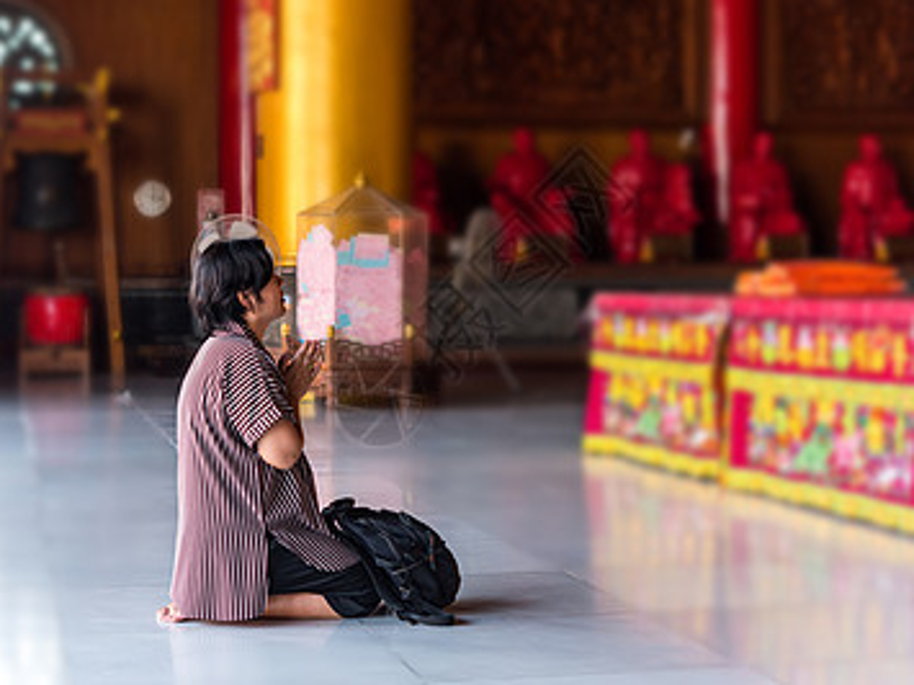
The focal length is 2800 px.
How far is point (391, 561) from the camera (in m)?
4.686
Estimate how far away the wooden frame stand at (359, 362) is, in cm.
465.3
